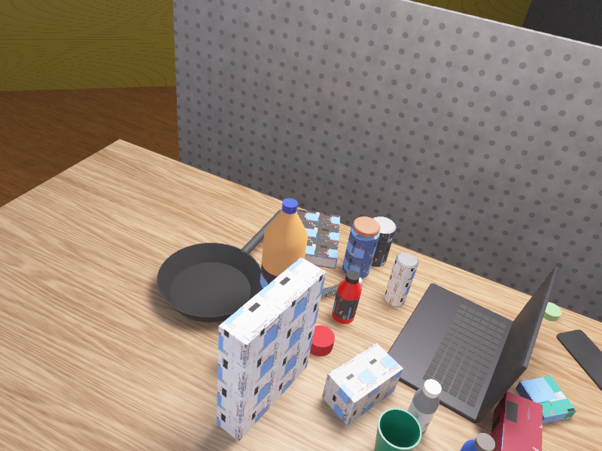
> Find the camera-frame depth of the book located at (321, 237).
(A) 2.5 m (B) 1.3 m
B
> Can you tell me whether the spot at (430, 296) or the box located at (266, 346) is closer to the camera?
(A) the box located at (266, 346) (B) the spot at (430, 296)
A
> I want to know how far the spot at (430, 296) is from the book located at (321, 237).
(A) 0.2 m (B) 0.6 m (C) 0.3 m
C
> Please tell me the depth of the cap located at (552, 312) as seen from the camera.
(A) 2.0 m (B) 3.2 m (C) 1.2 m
C
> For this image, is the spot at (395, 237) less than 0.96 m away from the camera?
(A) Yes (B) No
B
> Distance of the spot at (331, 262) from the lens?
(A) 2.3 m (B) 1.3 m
B
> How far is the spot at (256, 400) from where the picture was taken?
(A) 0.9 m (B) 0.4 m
A
